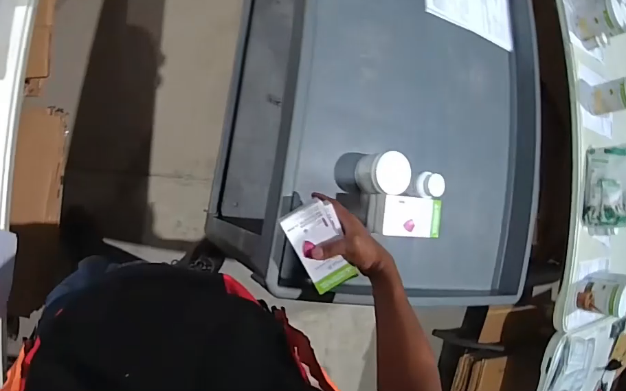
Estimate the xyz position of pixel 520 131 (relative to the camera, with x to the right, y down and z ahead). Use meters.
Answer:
(0.527, -0.132, 0.952)

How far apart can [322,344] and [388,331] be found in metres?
1.107

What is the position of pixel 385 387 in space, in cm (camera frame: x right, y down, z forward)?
(11.1, 25.0, 51.8)

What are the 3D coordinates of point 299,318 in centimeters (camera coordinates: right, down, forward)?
(-3.1, 48.5, 164.9)

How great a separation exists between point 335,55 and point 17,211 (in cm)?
77.4

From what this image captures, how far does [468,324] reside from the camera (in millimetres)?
1801

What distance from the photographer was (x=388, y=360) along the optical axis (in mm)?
535

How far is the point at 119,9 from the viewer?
3.984 feet

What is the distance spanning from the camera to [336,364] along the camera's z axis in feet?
5.127

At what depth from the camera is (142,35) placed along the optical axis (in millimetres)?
1254

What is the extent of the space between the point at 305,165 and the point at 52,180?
61.3 centimetres

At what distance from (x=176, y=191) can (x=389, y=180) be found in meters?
0.867

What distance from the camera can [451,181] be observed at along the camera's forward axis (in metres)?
0.911

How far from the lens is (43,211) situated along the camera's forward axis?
84.4cm

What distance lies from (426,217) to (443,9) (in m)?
0.468

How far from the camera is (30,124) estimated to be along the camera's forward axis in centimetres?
79.0

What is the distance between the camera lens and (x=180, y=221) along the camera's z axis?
135.5cm
